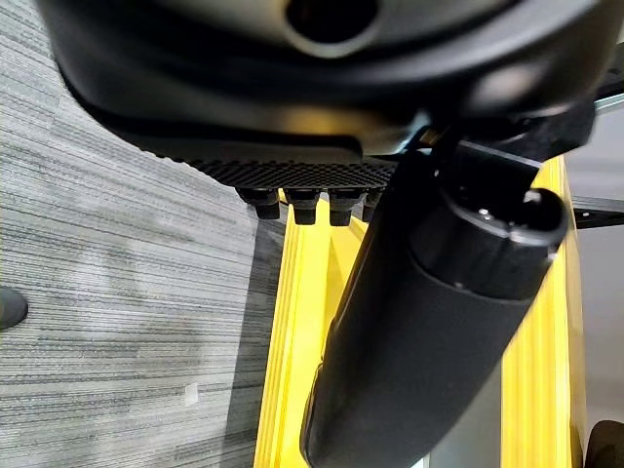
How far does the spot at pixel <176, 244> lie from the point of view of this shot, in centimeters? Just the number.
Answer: 61.4
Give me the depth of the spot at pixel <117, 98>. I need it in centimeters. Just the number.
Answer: 5.1
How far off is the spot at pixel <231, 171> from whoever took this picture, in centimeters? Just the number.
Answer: 8.5
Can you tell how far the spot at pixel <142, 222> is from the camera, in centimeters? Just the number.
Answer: 57.7
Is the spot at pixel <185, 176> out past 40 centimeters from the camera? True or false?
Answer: True.
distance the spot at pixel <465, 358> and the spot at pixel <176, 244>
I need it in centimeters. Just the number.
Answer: 64.3
